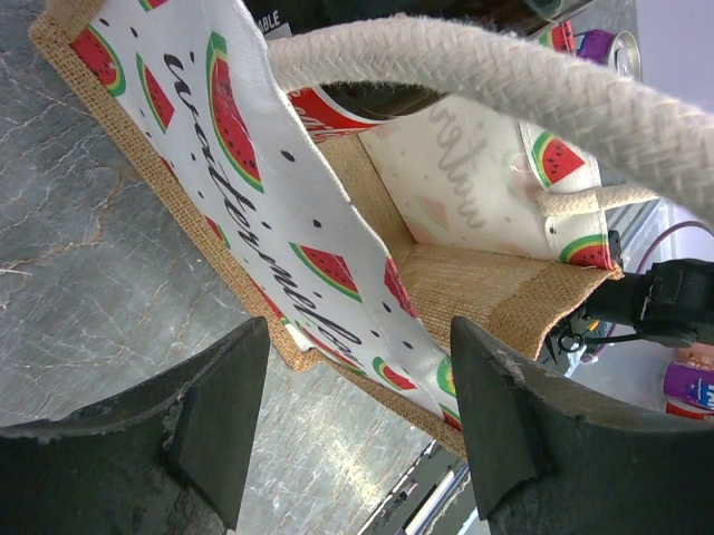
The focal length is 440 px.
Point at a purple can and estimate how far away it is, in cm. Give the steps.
Pixel: (690, 385)
Endpoints: (686, 403), (694, 368)
Apparent size = √((694 - 686)² + (403 - 368)²) = 36 px
Real size ≈ 6.2 cm
Distance = focal length × real size / apparent size = 440 × 6.2 / 36 = 75.8 cm
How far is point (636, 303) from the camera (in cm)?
46.4
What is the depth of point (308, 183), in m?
0.120
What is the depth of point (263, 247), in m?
0.177
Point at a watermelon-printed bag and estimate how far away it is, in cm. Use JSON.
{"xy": [308, 239], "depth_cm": 14.6}
